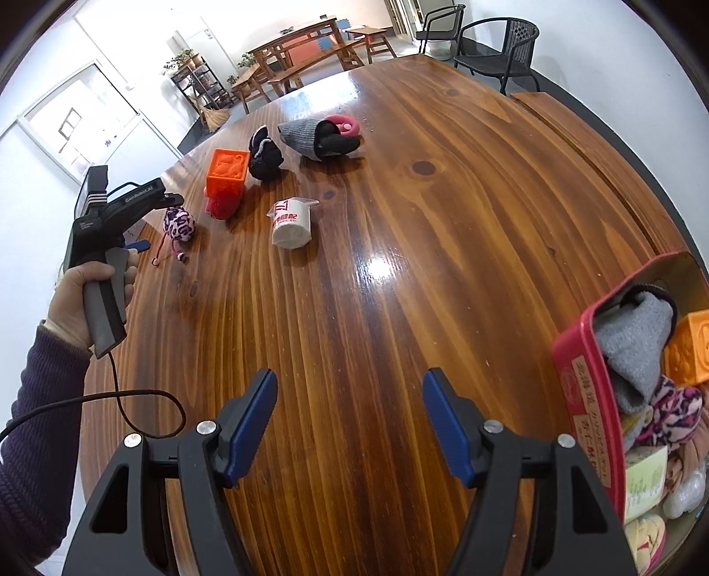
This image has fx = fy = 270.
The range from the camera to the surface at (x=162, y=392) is 0.252 metres.
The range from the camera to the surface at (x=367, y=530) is 0.145 metres.
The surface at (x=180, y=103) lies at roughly 2.344 metres from the camera.
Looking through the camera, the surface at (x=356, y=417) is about 0.187 metres away.
